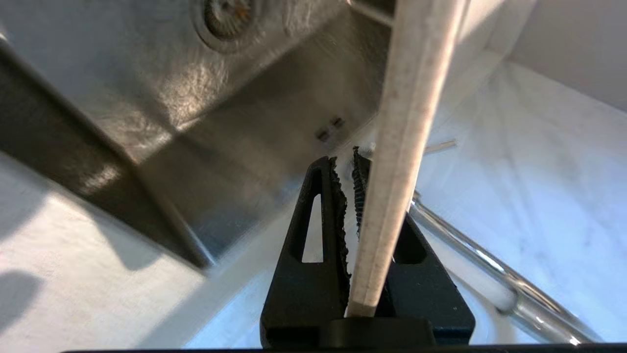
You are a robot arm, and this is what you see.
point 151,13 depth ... 36cm
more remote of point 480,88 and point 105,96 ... point 480,88
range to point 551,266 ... 43cm
